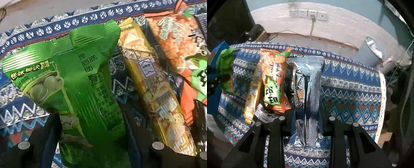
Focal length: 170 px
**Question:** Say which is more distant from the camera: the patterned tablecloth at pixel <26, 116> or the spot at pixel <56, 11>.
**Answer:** the spot at pixel <56, 11>

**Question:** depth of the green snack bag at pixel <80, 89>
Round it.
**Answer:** ~9 centimeters

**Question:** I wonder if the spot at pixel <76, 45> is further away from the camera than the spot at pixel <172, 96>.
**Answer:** no

